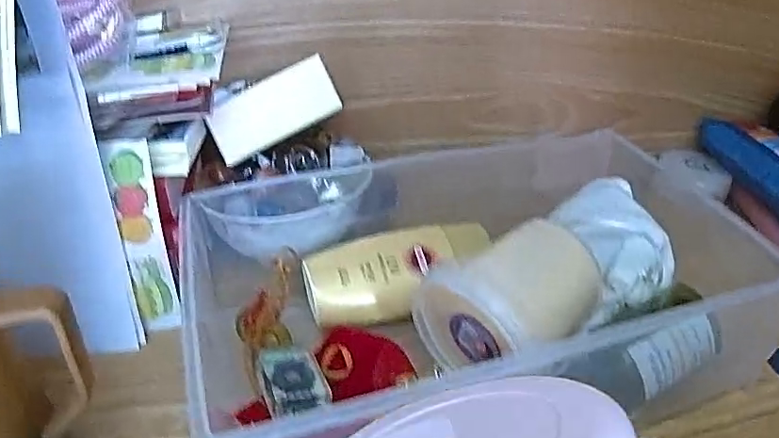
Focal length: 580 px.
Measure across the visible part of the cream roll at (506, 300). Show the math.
True size: about 8.3 cm
Opposite edges: (425, 343), (590, 256)
Size in the image = sqrt((590 - 425)^2 + (343 - 256)^2) = 187 px
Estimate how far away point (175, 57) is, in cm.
24.2
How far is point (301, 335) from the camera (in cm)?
28.9
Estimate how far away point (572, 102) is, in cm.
41.8
